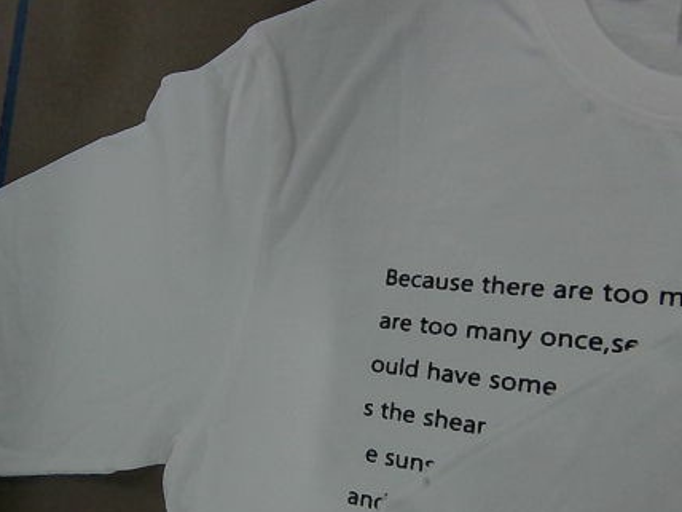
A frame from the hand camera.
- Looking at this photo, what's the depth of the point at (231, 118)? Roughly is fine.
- 437mm
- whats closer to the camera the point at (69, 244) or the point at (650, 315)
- the point at (650, 315)
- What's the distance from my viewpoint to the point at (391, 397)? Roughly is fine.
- 366mm
